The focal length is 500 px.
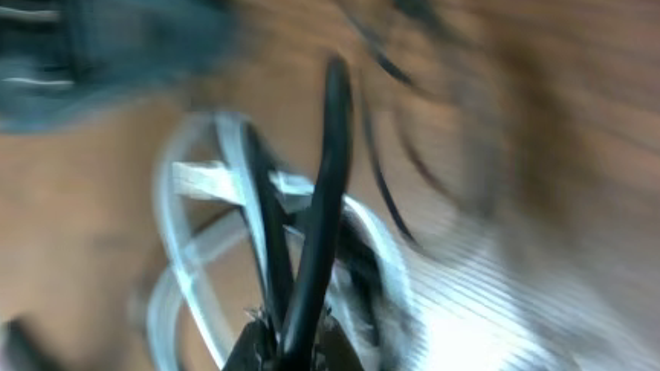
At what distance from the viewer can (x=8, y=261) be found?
620 mm

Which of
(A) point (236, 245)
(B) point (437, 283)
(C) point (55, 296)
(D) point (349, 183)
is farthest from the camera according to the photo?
(C) point (55, 296)

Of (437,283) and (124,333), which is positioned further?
(124,333)

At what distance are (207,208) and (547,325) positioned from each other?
0.249 metres

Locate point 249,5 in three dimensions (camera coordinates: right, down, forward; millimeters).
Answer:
(-58, -130, 353)

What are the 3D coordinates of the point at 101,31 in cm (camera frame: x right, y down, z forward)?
(-6.3, -4.3, 13.2)

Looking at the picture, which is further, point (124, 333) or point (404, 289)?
point (124, 333)

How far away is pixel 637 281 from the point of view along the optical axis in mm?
219

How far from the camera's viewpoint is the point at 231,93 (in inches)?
14.35

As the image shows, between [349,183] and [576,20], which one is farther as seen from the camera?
[349,183]

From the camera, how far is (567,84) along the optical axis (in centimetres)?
23.5

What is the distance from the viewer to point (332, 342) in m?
0.082

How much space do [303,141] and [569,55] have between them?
0.157m

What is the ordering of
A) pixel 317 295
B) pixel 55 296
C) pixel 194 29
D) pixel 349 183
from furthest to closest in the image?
pixel 55 296
pixel 349 183
pixel 194 29
pixel 317 295

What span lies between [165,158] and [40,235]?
0.269m

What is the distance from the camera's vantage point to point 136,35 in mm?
136

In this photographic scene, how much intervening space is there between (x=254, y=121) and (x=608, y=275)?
9.09 inches

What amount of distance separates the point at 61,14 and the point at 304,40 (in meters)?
0.210

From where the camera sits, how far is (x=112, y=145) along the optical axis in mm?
465

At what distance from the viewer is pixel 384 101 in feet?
0.950

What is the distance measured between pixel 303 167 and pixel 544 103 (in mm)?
147

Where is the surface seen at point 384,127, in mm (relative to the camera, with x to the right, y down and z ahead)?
(30, -33, 290)

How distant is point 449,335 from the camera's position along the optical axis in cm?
26.7
